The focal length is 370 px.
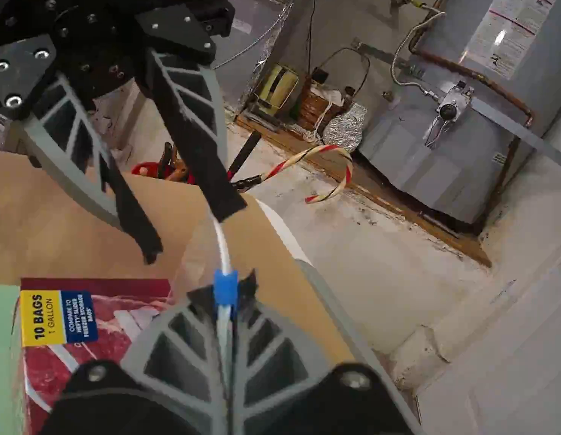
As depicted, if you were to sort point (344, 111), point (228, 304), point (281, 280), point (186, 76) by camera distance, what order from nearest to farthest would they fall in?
point (228, 304) → point (186, 76) → point (281, 280) → point (344, 111)

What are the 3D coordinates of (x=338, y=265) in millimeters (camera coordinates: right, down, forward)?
(231, 184, 1469)

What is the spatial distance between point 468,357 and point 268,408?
155.6 centimetres

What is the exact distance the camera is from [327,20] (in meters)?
1.712

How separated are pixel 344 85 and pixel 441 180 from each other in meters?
0.656

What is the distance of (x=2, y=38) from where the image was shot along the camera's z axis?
0.412ft

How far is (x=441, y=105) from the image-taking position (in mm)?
1285

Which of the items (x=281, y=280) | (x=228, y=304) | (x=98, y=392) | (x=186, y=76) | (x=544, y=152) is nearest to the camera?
(x=98, y=392)

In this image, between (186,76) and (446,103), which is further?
(446,103)

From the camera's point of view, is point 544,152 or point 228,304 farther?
point 544,152

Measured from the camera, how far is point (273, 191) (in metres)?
1.339

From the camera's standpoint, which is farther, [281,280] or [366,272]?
[366,272]

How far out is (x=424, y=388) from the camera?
4.931 ft

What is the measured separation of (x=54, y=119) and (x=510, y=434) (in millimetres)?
1372

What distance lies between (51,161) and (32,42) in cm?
5.4

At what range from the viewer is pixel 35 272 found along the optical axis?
0.222 m

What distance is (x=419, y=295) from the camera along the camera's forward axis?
1.509 metres

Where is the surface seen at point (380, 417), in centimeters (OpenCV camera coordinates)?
(1.9, 3.8, 6.9)

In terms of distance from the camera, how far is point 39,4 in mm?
125

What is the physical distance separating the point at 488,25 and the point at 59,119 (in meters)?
1.531

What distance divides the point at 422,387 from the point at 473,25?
55.20 inches

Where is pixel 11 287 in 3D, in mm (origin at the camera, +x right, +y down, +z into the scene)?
(-168, 46, 204)

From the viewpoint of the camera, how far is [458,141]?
1343mm
